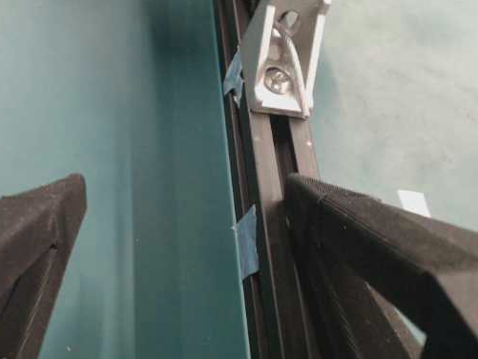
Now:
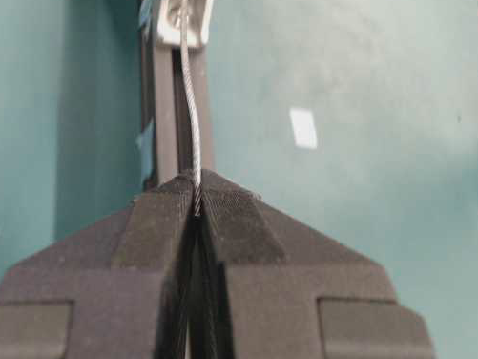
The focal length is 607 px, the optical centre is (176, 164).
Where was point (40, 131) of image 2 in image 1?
[112, 216]
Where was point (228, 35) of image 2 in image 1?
[317, 106]
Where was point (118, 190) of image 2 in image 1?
[207, 288]
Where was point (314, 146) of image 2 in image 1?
hidden
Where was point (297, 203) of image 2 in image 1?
hidden
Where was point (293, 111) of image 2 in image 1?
[401, 190]
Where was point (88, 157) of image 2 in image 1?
[169, 247]
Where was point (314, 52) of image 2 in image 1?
[414, 125]
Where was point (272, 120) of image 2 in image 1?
hidden
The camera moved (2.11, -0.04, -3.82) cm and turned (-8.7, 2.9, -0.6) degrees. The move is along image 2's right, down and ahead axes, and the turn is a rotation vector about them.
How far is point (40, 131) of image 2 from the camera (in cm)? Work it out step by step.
In image 1: (112, 216)
Lens distortion: small
Corrected for the turn = (112, 216) rotated by (8.7, -2.9, 0.6) degrees = (81, 123)
Parallax in x = 81 - 40 = 41 px
Pixels from centre = 81 - 176 = -95 px
Depth = (focal length * move right - pixels from centre * move ahead) / parallax = (607 * 2.11 - (-95) * (-3.82)) / 41 = (1280.77 - 362.9) / 41 = 917.87 / 41 = 22.4 cm
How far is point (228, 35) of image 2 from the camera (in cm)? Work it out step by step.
In image 1: (317, 106)
Lens distortion: small
Corrected for the turn = (317, 106) rotated by (8.7, -2.9, 0.6) degrees = (289, 13)
Parallax in x = 289 - 228 = 61 px
Pixels from centre = 289 - 176 = 113 px
Depth = (focal length * move right - pixels from centre * move ahead) / parallax = (607 * 2.11 - 113 * (-3.82)) / 61 = (1280.77 - (-431.66)) / 61 = 1712.43 / 61 = 28.1 cm
